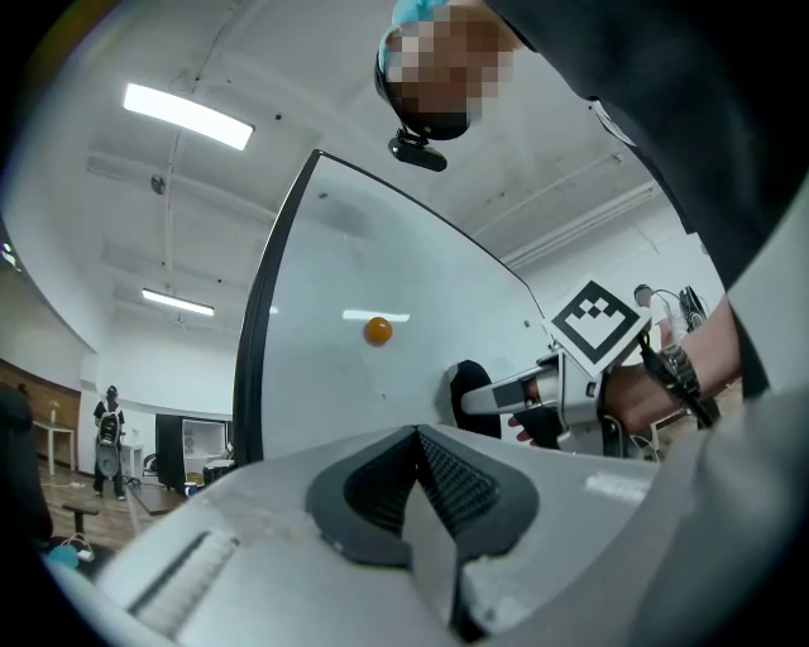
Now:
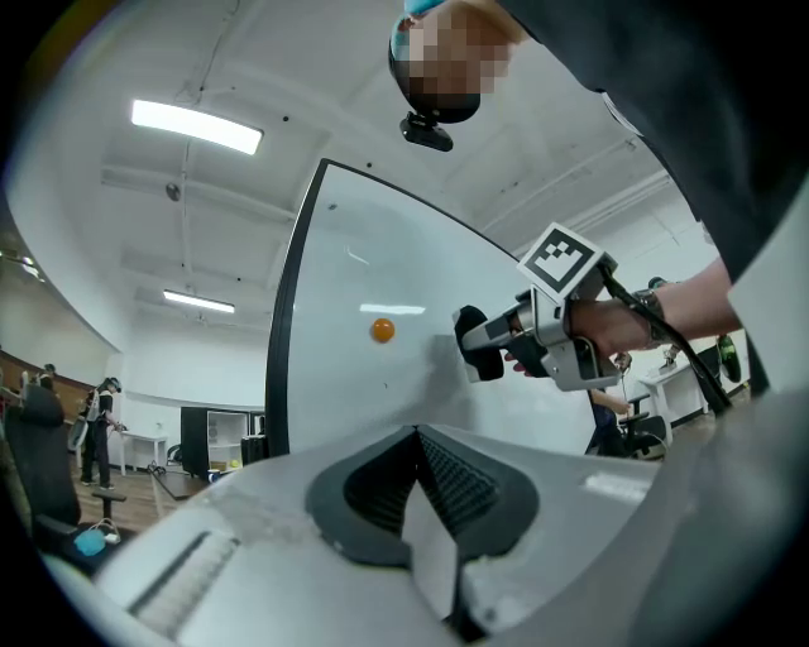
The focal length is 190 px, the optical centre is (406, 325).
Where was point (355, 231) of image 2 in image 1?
[347, 224]
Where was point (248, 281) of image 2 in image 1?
[229, 283]
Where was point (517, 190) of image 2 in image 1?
[503, 201]
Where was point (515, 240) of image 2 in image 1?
[502, 248]
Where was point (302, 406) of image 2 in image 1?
[281, 423]
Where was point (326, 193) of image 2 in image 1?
[317, 181]
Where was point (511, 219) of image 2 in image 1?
[496, 229]
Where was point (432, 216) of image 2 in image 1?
[425, 218]
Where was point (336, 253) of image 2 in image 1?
[326, 244]
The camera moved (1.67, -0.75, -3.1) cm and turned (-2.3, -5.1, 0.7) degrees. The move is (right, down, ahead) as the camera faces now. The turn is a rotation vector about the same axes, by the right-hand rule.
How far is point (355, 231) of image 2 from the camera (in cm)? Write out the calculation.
Same point in image 1: (347, 224)
Lens distortion: too large to triangulate
Depth by eye ≈ 30.3 cm
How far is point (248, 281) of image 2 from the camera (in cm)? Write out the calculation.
Same point in image 1: (229, 283)
Lens distortion: too large to triangulate
Depth by eye ≈ 280.8 cm
